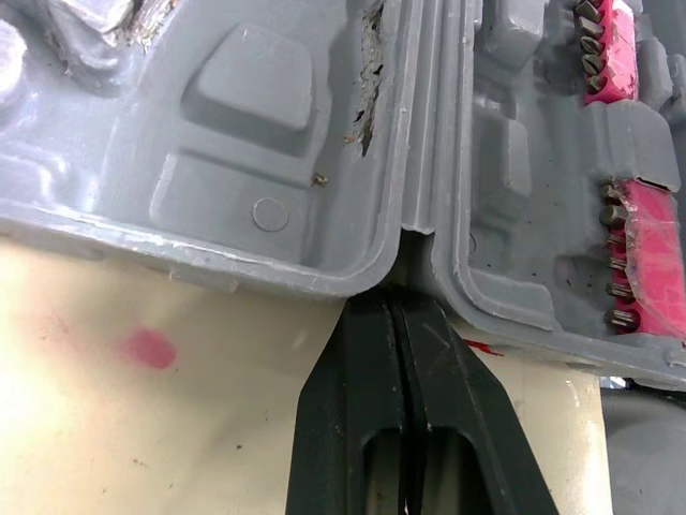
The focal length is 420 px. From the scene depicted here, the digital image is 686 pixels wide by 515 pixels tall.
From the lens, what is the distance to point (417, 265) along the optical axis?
84 millimetres

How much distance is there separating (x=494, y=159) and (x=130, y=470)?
11.1 centimetres

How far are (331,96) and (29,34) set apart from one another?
0.063 m

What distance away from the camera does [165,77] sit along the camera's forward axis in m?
0.094

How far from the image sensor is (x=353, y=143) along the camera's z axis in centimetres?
9.8

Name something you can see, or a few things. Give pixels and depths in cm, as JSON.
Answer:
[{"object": "hinge notch", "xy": [413, 232], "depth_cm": 8.5}]

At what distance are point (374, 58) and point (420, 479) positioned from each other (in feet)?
0.296

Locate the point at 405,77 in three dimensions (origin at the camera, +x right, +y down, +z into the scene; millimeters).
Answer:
(13, -38, 89)

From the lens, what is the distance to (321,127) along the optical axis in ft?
0.338

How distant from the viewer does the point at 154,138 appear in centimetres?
9.0

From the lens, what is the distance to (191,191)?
0.297 feet

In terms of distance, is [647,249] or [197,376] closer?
[197,376]

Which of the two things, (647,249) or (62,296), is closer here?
(62,296)

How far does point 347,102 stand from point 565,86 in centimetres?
8.4

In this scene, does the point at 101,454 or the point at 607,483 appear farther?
the point at 607,483

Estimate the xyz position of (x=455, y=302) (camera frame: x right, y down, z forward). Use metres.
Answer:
(0.021, 0.008, 0.080)

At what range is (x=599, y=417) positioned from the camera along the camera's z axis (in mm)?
122

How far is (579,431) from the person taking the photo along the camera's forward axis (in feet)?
0.393
